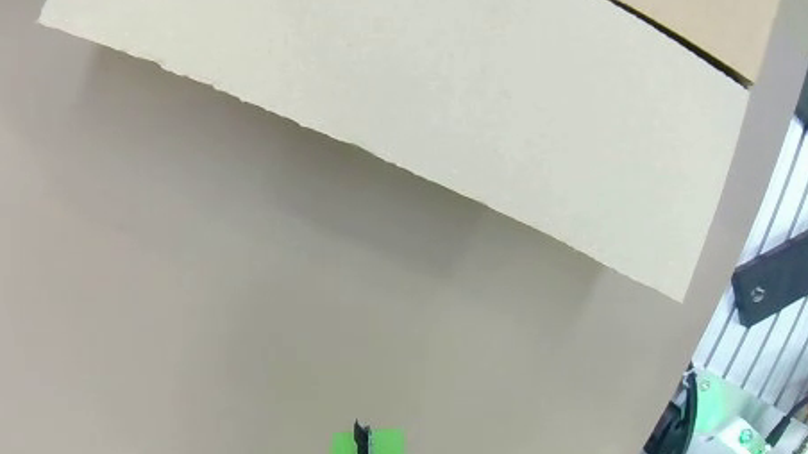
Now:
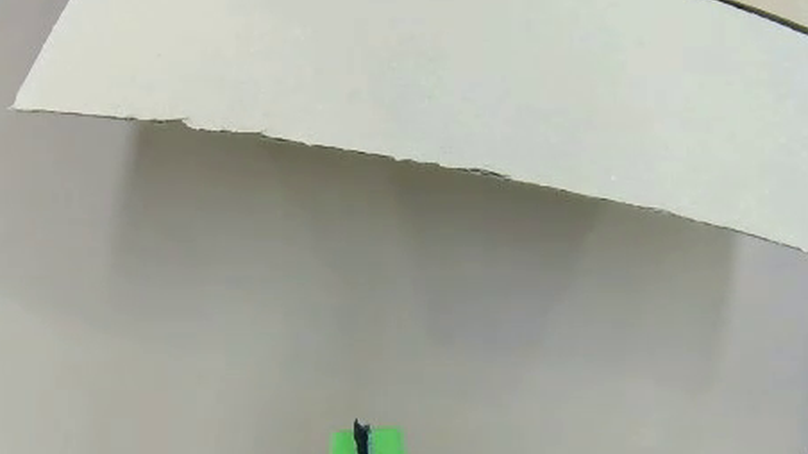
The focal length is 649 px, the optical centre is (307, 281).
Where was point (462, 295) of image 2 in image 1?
[365, 207]
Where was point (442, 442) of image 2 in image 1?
[320, 328]
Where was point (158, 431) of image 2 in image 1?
[81, 268]
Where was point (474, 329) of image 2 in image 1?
[369, 238]
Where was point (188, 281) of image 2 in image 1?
[133, 142]
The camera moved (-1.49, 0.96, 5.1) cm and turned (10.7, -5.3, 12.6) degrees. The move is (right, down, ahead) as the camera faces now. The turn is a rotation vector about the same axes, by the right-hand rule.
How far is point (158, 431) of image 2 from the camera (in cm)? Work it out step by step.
In image 1: (81, 268)
Lens distortion: too large to triangulate
Depth ≈ 37.6 cm
